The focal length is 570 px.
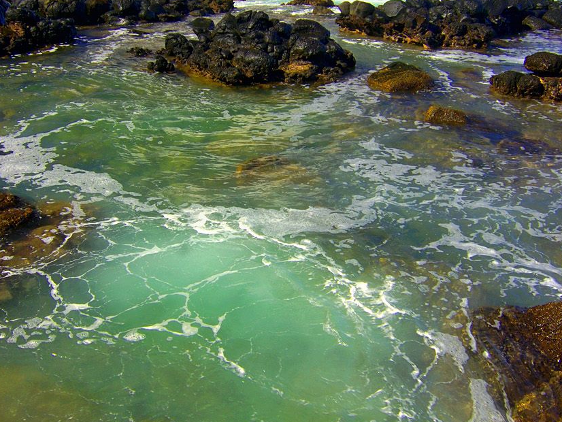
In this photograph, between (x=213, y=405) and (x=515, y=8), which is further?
(x=515, y=8)

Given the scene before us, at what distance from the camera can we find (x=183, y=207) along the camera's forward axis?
28.3 ft

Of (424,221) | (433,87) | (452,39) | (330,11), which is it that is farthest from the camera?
(330,11)

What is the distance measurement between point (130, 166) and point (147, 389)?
214 inches

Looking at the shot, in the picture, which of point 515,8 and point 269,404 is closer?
point 269,404

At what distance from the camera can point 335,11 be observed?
2691 centimetres

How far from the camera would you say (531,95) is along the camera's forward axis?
1487 centimetres

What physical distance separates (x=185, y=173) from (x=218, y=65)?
6.93 metres

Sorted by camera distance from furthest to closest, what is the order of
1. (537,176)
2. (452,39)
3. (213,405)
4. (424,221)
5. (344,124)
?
(452,39) → (344,124) → (537,176) → (424,221) → (213,405)

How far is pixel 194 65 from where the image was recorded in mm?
16403

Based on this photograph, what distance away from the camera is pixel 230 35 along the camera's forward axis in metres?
17.3

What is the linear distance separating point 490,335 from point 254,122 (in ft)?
25.4

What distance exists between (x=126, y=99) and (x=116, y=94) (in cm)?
57

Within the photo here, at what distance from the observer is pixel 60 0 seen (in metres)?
22.3

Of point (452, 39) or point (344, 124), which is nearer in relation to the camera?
point (344, 124)

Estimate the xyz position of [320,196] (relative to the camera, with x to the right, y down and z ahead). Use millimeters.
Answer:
(613, -253, 9141)

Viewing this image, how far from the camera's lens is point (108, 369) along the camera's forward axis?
18.4 ft

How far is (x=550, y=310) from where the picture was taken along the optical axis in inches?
245

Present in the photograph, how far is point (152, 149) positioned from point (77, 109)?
132 inches

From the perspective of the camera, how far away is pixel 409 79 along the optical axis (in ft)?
49.5

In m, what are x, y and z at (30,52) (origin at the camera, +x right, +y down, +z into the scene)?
(-8.42, -5.34, 18.45)

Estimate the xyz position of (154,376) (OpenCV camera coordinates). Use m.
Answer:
(-1.24, 1.59, 5.54)

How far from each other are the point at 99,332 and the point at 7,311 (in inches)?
45.2
